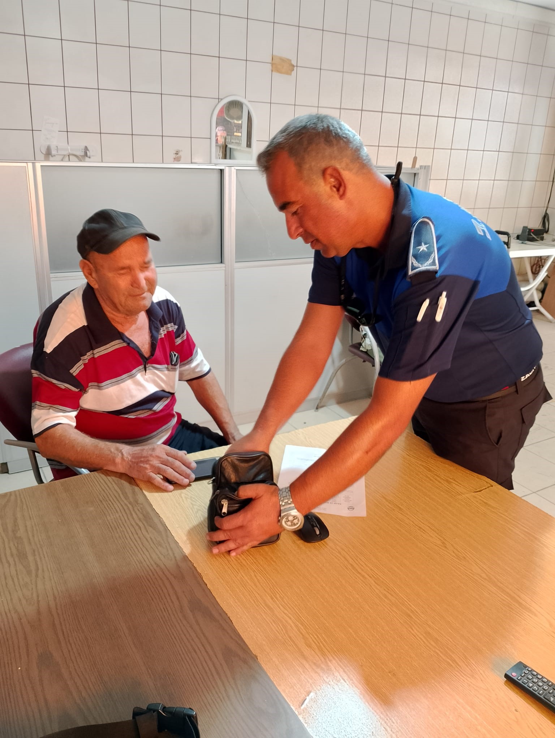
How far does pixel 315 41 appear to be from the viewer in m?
2.96

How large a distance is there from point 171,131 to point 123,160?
0.29 m

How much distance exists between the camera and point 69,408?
1.46 metres

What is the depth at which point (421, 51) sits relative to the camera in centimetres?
336

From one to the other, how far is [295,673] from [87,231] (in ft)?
4.00

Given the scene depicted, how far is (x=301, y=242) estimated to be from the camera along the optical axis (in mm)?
3209

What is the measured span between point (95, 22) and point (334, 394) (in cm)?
239

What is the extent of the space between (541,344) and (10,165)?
7.20 ft

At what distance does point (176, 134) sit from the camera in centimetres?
272

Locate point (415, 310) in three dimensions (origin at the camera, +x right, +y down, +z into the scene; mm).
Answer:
(267, -113, 1049)

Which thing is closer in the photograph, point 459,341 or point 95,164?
point 459,341

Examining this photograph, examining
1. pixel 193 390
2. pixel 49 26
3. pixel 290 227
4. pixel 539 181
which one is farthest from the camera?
pixel 539 181

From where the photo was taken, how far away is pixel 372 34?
312cm

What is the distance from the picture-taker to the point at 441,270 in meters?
1.04

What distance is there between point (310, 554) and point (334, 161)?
0.78m

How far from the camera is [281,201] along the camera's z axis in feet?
3.73

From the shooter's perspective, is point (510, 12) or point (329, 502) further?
point (510, 12)

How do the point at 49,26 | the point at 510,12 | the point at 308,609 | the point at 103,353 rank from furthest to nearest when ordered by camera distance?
the point at 510,12, the point at 49,26, the point at 103,353, the point at 308,609

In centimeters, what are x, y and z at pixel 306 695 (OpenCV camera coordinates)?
(4, 47, 78)

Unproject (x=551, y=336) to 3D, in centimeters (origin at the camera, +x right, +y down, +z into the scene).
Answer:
(241, -29, 477)

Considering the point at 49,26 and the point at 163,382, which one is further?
the point at 49,26

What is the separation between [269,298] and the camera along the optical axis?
3119mm

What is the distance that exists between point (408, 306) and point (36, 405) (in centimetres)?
98
